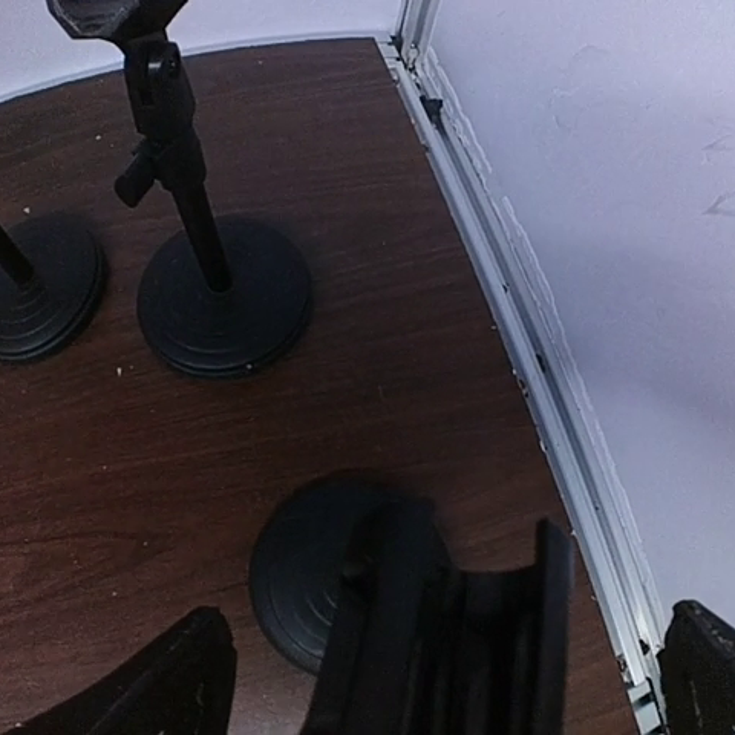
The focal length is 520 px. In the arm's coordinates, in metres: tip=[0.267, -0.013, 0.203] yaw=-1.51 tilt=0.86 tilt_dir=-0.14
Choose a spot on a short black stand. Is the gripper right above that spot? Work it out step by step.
Short black stand: pixel (39, 287)
Where the gripper would land: (447, 641)
Offset right in the image ≈ -0.230 m
Offset up in the image ≈ 0.172 m
Image right, in the arm's axes = (cos(yaw), sin(yaw)) = (cos(-1.51), sin(-1.51)) = (0.061, -0.998)
Image up, in the arm's axes = (-sin(yaw), cos(yaw)) = (0.998, 0.061)
Move = offset right × image right + offset up × image up = -0.230 × (0.061, -0.998) + 0.172 × (0.998, 0.061) = (0.158, 0.240) m
Goal = tip + move = (0.267, -0.013) + (0.158, 0.240) = (0.425, 0.227) m
Length of the move = √(0.158² + 0.240²) = 0.287 m
Lined up (within 0.02 m)? 0.287 ≥ 0.02, so no
